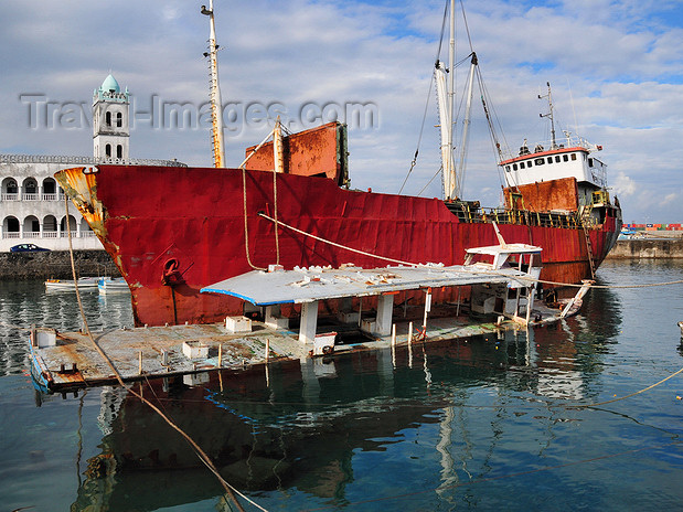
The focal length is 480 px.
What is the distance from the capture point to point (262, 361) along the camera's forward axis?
12941 millimetres

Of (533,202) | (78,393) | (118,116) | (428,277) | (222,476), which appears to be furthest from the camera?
(118,116)

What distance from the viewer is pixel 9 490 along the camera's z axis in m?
7.64

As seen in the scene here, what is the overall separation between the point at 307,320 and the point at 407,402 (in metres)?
3.96

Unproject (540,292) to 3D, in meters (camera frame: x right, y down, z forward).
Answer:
(11.04, 2.05, 26.84)

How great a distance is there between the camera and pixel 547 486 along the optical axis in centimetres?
819

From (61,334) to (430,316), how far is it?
13372mm

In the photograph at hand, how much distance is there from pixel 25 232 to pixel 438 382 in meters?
45.4

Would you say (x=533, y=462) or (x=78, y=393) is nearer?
(x=533, y=462)

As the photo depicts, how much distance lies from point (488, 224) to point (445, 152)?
503 centimetres

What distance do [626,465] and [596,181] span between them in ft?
114

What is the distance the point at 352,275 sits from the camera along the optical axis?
1623cm

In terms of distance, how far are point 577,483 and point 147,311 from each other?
12.3 m

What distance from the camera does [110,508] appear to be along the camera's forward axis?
7239mm

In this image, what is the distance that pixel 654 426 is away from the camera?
1055cm

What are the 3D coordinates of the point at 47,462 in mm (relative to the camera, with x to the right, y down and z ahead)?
(-5147, 3629, 8492)

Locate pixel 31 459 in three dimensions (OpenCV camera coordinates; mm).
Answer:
(-5508, 3617, 8601)

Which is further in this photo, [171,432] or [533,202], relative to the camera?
[533,202]

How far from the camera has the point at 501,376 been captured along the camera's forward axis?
45.7 ft

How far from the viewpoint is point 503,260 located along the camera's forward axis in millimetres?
19882

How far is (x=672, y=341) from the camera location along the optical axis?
61.2 feet

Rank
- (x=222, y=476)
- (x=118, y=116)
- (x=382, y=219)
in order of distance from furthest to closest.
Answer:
(x=118, y=116), (x=382, y=219), (x=222, y=476)
